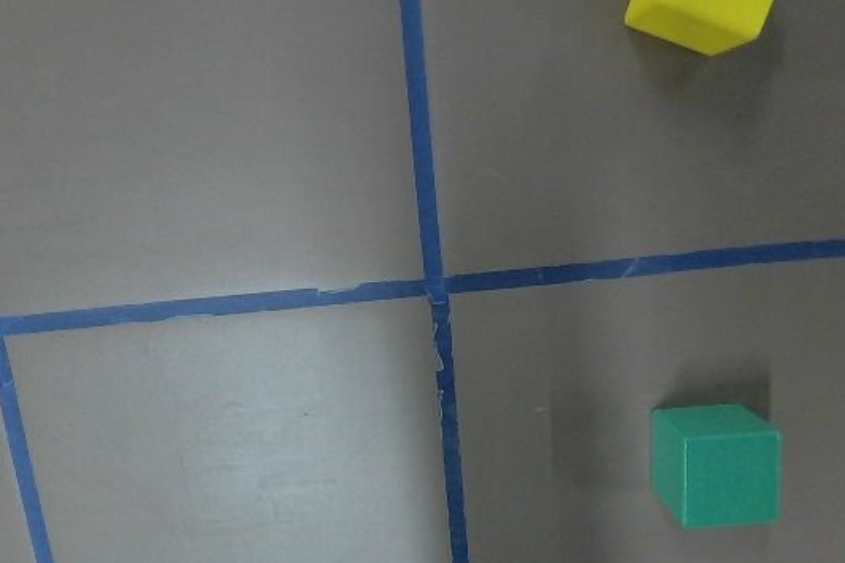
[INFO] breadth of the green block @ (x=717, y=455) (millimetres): 64
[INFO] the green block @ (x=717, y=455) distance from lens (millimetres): 362
